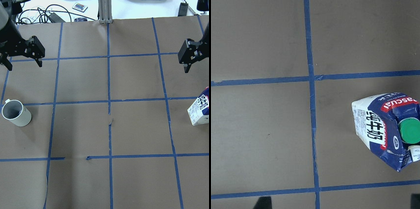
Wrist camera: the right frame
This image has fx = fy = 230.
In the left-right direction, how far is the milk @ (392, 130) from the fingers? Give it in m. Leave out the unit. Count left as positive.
-0.079

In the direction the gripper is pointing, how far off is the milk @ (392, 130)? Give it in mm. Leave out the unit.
141

